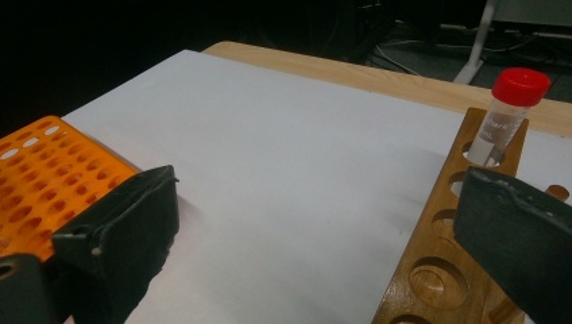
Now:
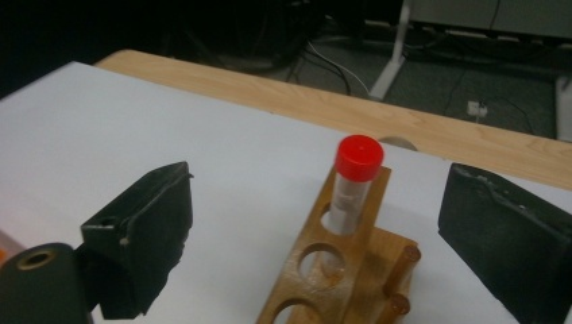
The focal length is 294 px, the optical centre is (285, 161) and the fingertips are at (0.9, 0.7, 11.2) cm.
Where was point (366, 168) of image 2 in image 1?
[532, 91]
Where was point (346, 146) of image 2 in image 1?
[509, 75]
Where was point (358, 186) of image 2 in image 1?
[513, 115]
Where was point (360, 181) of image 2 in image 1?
[522, 106]
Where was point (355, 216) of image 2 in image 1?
[500, 153]
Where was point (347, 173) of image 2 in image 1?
[509, 97]
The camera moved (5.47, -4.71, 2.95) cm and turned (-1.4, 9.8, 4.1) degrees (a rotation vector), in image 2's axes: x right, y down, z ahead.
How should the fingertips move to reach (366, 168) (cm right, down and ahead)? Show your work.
In image 1: (532, 91)
Lens distortion: small
Corrected for the turn = (532, 91) rotated by (1.4, -9.8, -4.1) degrees = (453, 78)
Shift in y = 78 - 168 = -90 px
Pixels from centre = 78 - 161 = -83 px
Depth = (focal length × move down - pixels from centre × move ahead) / shift = (294 × (-4.71) - (-83) × 2.95) / (-90) = (-1384.74 - (-244.85)) / (-90) = -1139.89 / (-90) = 12.7 cm
Right of the camera = (x - centre x) × depth / focal length = (366 - 285) × 12.7 / 294 = 3.5 cm
Down from the camera = (y - centre y) × depth / focal length = (168 - 161) × 12.7 / 294 = 0.3 cm
Offset = (right, down, depth) - fingertips = (3.5, 0.3, 12.7) - (0.9, 0.7, 11.2) = (2.6, -0.4, 1.5) cm
Between the fingers? maybe
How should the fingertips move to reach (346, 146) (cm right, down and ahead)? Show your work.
In image 1: (509, 75)
Lens distortion: small
Corrected for the turn = (509, 75) rotated by (1.4, -9.8, -4.1) degrees = (433, 64)
Shift in x = 433 - 346 = 87 px
Pixels from centre = 433 - 285 = 148 px
Depth = (focal length × move right - pixels from centre × move ahead) / shift = (294 × 5.47 - 148 × 2.95) / 87 = (1608.18 - 436.6) / 87 = 1171.58 / 87 = 13.5 cm
Right of the camera = (x - centre x) × depth / focal length = (346 - 285) × 13.5 / 294 = 2.8 cm
Down from the camera = (y - centre y) × depth / focal length = (146 - 161) × 13.5 / 294 = -0.7 cm
Offset = (right, down, depth) - fingertips = (2.8, -0.7, 13.5) - (0.9, 0.7, 11.2) = (1.9, -1.4, 2.3) cm
Between the fingers? no
